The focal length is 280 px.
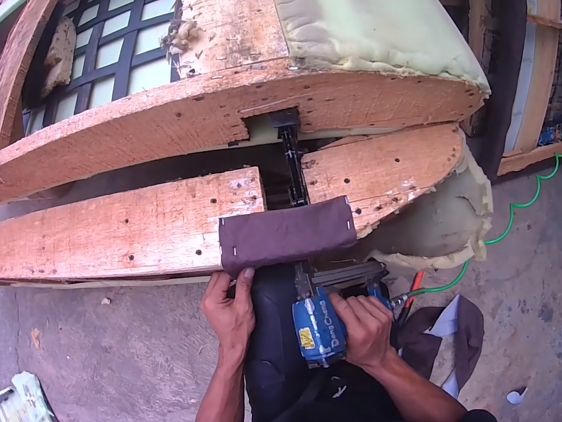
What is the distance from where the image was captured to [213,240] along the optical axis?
0.356m

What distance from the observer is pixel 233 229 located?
1.170ft

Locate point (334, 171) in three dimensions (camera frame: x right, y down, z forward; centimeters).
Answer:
(7.1, -5.1, 36.4)

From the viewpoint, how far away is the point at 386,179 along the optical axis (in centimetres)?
35.9

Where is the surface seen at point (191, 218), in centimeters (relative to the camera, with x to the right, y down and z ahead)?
(-11.8, 1.1, 36.4)

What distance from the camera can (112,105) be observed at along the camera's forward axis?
22.7cm

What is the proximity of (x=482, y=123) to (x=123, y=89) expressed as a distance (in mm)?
1211

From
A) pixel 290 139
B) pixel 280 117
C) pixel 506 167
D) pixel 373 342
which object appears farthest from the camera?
pixel 506 167

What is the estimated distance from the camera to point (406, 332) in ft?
2.281

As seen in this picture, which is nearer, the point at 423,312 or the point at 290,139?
the point at 290,139

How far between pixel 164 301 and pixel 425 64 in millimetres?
939

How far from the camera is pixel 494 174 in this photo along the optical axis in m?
0.858

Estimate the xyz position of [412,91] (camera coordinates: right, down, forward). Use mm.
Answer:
(149, -131, 272)

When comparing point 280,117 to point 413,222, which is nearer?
point 280,117

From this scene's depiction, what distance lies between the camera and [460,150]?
365mm

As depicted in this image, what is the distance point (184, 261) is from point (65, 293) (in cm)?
93.8

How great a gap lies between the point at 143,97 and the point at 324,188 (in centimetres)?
24.0

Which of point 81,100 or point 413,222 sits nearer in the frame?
point 81,100

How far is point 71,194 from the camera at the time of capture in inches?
42.65

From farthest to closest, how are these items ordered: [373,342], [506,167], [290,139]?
[506,167] > [373,342] > [290,139]

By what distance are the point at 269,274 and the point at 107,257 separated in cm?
24.5

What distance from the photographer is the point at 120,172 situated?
39.39 inches

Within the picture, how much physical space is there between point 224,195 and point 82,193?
1101 millimetres
